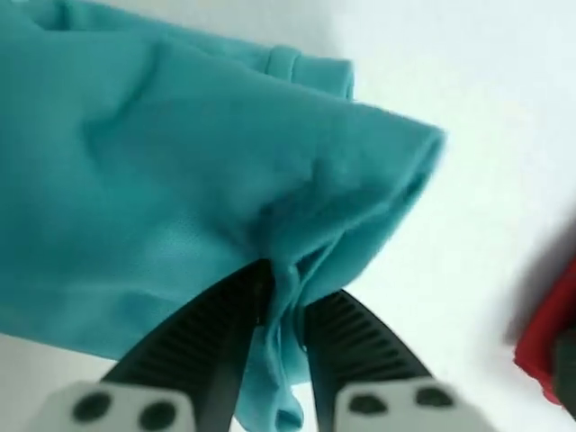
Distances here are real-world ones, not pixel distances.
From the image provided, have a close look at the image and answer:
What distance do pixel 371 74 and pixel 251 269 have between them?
8.0 cm

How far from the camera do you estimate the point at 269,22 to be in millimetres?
139

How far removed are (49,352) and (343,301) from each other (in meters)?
0.15

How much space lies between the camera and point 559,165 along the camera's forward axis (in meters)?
0.15

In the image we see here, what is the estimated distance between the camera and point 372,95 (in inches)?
5.76

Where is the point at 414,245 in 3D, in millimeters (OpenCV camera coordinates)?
(48, 12, 166)

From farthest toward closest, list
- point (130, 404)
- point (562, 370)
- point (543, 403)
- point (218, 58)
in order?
point (543, 403), point (562, 370), point (218, 58), point (130, 404)

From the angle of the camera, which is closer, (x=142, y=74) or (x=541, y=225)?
(x=142, y=74)

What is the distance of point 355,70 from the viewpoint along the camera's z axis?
0.14 m

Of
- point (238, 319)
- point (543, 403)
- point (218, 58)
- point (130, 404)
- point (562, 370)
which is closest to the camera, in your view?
point (130, 404)

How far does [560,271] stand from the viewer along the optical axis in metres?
0.17

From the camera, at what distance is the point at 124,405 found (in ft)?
0.23

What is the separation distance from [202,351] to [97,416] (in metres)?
0.03

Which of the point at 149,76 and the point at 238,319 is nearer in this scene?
the point at 238,319

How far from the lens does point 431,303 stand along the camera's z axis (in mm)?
176

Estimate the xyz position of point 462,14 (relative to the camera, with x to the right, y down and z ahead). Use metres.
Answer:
(0.056, -0.068, 0.137)

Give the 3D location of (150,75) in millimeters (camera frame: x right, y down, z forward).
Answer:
(-48, -46, 133)

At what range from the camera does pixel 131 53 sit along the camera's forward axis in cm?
13.2

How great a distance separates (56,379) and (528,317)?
219 mm

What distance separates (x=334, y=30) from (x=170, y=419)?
0.12 meters

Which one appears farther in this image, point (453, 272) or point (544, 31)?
point (453, 272)

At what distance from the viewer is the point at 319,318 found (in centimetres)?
10.9

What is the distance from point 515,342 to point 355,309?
0.11 meters
